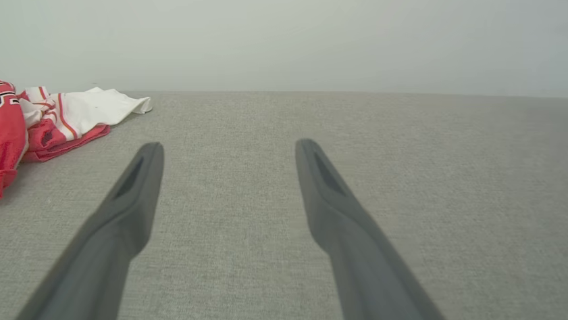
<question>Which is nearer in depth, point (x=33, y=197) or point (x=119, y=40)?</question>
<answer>point (x=33, y=197)</answer>
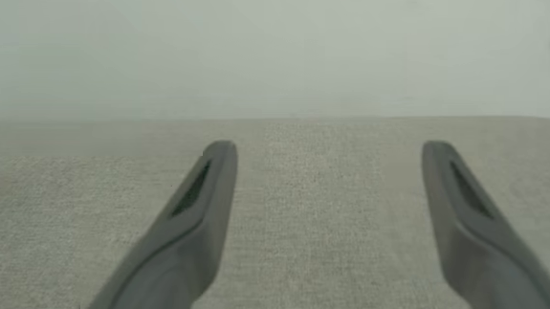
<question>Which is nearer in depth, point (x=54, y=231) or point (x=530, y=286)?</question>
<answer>point (x=530, y=286)</answer>
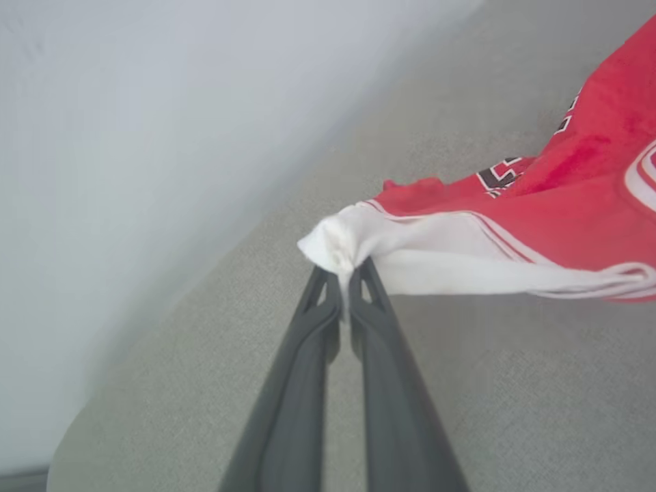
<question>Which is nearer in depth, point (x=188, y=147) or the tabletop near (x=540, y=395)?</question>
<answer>tabletop near (x=540, y=395)</answer>
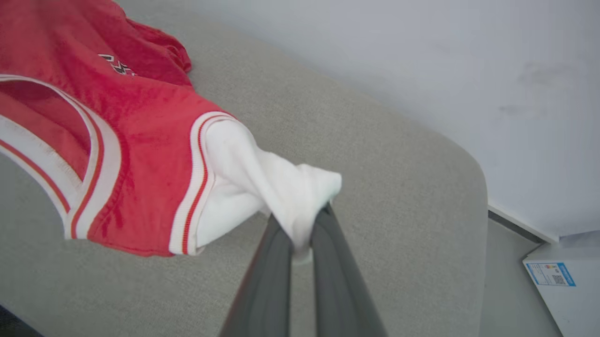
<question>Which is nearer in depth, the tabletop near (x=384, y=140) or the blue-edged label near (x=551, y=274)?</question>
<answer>tabletop</answer>
